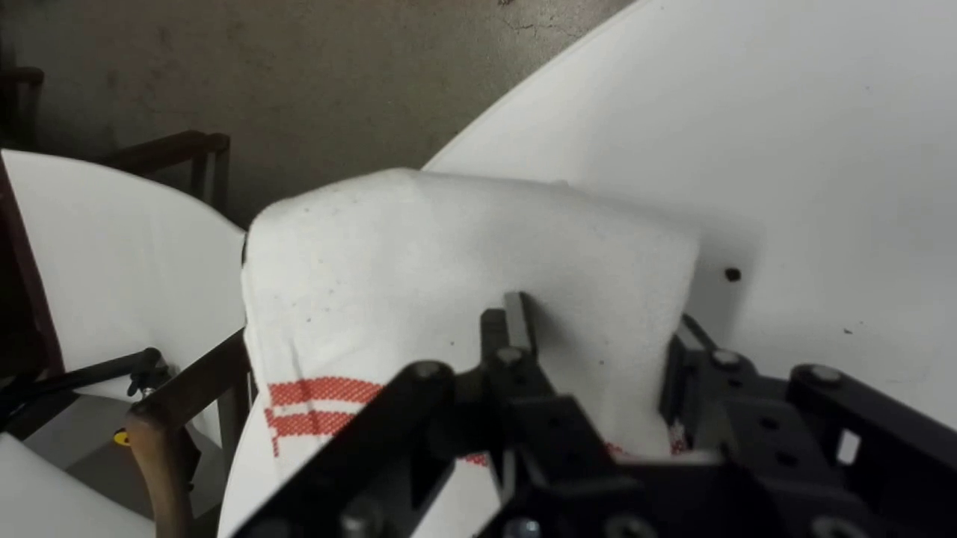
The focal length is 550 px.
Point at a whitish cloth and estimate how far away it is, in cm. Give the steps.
Pixel: (390, 252)
Opposite edges: (247, 329), (683, 303)
Apparent size = √((683 - 247)² + (329 - 303)²) = 437 px
True size ≈ 14.4 cm
Distance from the camera = focal length × true size / apparent size = 550 × 14.4 / 437 = 18.1 cm
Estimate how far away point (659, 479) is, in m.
0.093
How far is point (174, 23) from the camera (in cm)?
114.9
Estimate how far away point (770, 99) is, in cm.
16.2
